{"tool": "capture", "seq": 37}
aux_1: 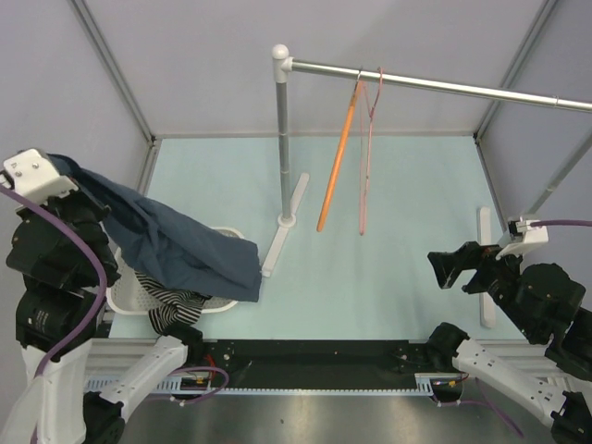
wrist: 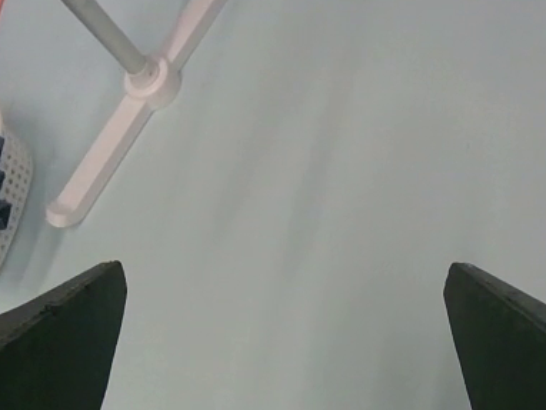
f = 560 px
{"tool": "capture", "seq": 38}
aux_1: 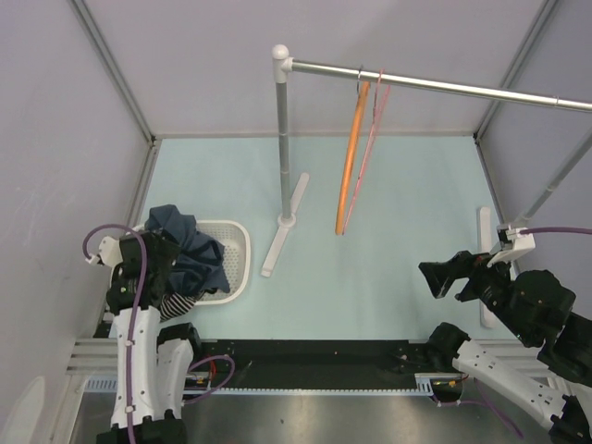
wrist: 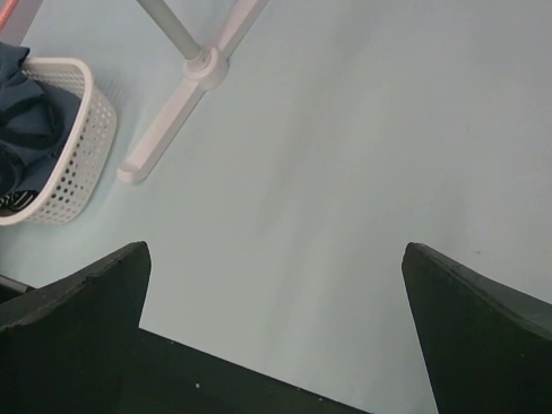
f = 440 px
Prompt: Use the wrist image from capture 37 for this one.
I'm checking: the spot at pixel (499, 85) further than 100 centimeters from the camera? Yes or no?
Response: No.

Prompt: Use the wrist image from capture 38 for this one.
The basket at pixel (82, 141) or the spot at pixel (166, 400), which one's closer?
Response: spot at pixel (166, 400)

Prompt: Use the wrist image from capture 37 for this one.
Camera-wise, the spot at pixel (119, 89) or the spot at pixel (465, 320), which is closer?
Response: spot at pixel (465, 320)

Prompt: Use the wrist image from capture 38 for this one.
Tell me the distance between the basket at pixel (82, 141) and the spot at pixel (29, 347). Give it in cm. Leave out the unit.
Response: 53.4

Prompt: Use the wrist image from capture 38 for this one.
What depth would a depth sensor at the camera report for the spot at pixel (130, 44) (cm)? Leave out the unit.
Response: 69.2

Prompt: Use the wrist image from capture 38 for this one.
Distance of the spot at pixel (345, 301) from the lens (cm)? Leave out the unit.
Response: 43.4

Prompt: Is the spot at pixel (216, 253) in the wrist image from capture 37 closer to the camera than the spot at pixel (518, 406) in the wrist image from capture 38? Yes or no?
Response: No.

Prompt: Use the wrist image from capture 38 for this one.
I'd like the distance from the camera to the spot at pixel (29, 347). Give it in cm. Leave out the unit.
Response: 8.0

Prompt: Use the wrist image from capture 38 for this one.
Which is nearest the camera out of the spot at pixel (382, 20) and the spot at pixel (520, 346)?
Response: spot at pixel (520, 346)

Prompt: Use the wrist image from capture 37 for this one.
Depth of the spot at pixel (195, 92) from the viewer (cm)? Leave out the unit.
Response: 61.6

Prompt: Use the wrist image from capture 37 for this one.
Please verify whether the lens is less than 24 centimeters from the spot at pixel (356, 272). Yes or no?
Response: No.

